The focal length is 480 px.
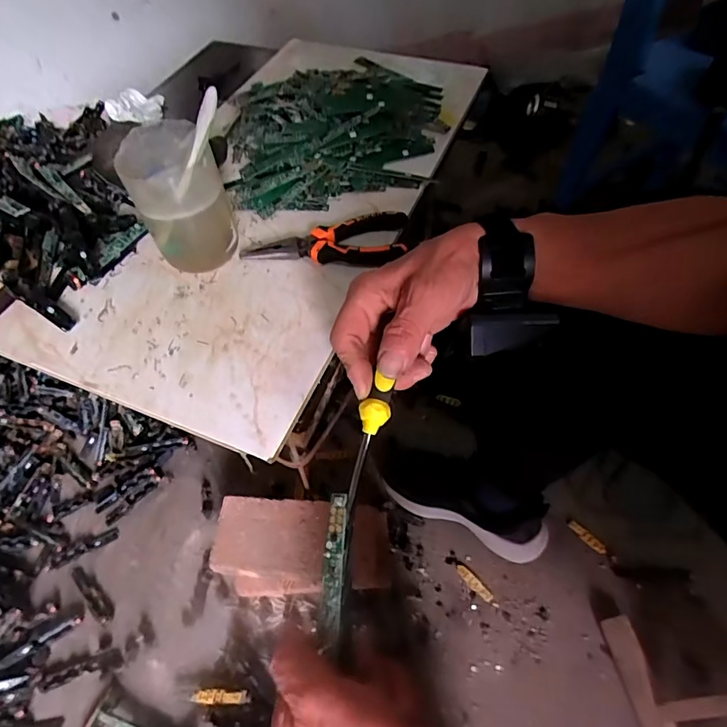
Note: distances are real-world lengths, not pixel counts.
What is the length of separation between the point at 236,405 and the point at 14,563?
0.596 m

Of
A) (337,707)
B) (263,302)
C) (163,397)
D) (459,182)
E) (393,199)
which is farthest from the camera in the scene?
(459,182)

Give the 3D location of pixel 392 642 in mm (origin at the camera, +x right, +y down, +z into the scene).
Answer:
(39, 378, 655)

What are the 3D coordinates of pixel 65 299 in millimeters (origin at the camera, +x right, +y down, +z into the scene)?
(-269, -58, 436)

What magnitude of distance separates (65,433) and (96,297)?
519 millimetres

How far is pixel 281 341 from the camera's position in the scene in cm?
40.7

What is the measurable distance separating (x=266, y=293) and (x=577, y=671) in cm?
61.9

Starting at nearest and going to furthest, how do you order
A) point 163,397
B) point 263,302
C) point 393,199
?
point 163,397 → point 263,302 → point 393,199

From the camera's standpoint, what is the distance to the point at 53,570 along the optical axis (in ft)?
2.354

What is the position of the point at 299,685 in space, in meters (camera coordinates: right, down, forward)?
(-0.031, 0.155, 0.232)

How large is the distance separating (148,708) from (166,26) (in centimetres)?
131.2

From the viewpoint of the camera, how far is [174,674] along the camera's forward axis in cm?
65.1

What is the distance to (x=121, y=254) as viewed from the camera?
457 mm

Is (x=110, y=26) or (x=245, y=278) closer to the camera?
(x=245, y=278)

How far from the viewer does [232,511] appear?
0.686m

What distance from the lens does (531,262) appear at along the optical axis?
33.4 cm

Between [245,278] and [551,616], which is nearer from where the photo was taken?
[245,278]

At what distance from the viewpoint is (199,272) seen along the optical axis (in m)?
0.452

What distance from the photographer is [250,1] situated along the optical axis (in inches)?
41.24

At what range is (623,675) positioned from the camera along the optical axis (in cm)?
61.9

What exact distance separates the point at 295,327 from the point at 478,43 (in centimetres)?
96.8

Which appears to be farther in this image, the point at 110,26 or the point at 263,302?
the point at 110,26

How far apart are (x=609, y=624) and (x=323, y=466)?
0.464 metres
